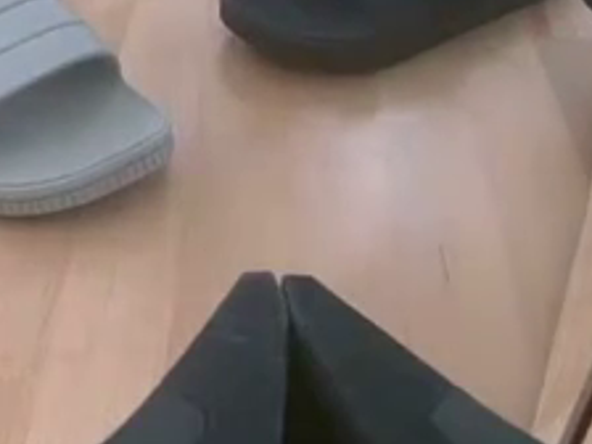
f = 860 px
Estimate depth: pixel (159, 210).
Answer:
39.4 cm
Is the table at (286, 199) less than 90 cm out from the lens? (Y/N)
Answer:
Y
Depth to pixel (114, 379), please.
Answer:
32.6 cm
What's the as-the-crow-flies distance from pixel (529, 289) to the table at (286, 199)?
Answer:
11.3 cm
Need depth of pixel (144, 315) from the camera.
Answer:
34.9 cm
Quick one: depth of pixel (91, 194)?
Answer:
37.5 cm
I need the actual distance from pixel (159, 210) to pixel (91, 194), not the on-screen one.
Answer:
3.5 cm
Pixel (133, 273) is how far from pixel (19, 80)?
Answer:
10.4 cm
